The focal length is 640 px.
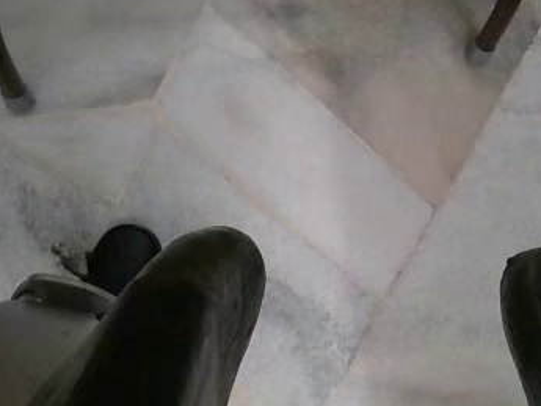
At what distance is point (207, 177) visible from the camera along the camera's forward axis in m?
0.627

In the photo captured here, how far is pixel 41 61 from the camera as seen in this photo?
0.612m

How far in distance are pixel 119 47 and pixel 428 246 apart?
0.370m

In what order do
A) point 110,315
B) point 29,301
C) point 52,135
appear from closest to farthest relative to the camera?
point 110,315 → point 29,301 → point 52,135

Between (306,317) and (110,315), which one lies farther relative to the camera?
(306,317)

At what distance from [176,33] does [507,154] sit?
0.366 m

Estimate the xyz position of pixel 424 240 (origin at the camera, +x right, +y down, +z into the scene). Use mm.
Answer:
(163, 40, 646)

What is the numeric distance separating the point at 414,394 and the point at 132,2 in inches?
19.38

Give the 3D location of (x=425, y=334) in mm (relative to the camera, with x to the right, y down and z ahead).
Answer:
(166, 141, 648)

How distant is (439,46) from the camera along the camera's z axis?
2.111ft

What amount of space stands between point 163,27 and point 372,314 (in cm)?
35.7

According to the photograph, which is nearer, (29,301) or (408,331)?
(29,301)

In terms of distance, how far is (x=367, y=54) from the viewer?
2.092 feet

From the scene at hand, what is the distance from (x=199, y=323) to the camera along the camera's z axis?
0.074m

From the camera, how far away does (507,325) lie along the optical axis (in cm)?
9.6

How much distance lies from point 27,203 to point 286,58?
0.946 feet

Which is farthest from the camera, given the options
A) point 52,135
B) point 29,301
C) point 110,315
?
point 52,135

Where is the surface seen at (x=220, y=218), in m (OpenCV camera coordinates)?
(-0.050, 0.016, 0.629)

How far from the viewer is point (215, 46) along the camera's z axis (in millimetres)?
624

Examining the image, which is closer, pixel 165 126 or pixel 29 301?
pixel 29 301

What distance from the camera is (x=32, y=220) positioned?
2.017 ft

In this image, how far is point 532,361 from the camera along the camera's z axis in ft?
0.276

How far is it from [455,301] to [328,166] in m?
0.200
